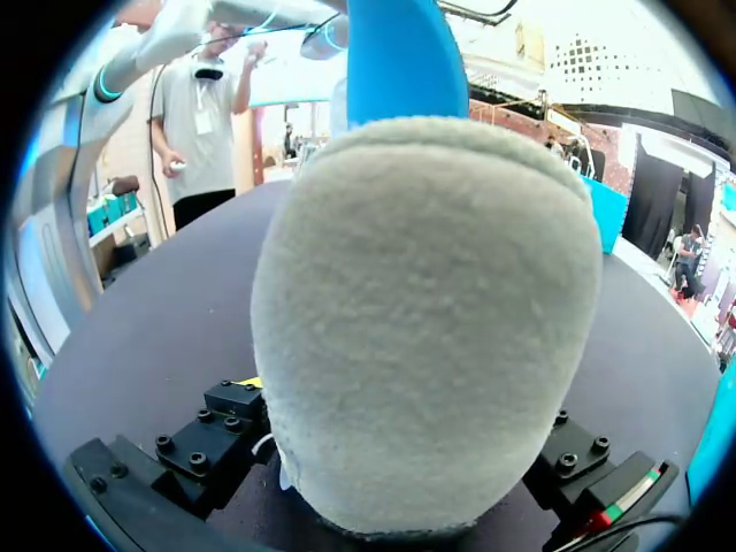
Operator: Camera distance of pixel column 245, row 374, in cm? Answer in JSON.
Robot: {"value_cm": 12.6}
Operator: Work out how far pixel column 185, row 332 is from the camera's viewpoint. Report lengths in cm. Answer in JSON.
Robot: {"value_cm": 14.7}
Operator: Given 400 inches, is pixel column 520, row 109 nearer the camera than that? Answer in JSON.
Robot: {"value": true}
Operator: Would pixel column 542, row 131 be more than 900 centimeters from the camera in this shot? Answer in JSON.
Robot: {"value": false}
